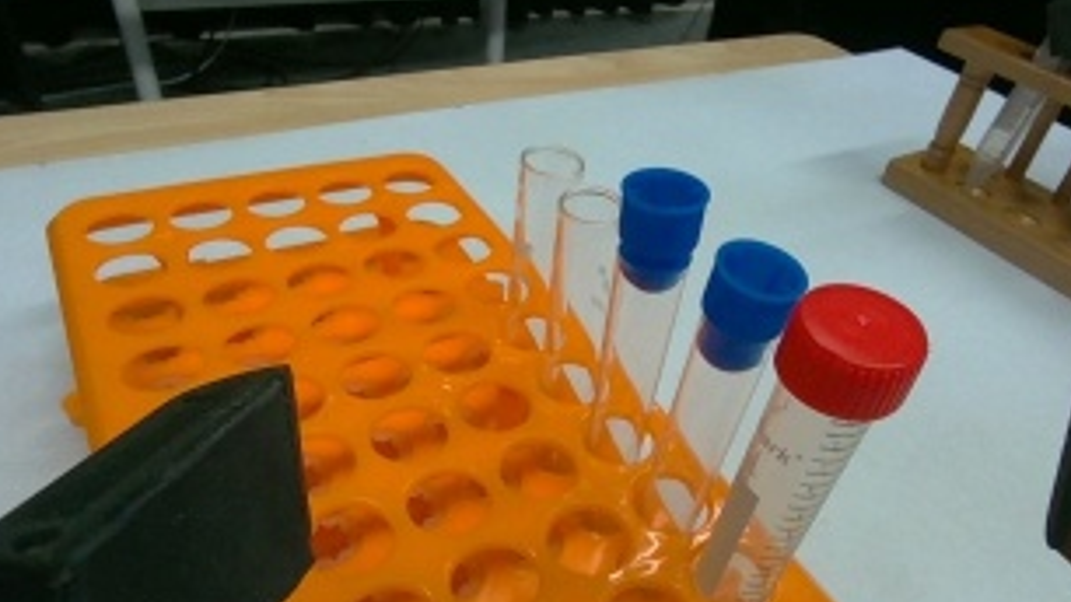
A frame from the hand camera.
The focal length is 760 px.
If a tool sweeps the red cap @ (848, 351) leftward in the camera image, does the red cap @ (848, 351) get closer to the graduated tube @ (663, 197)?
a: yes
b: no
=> a: yes
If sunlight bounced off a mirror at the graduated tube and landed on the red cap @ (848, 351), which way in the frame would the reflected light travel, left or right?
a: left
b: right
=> b: right
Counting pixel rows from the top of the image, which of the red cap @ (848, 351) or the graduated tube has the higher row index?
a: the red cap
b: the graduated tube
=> a: the red cap
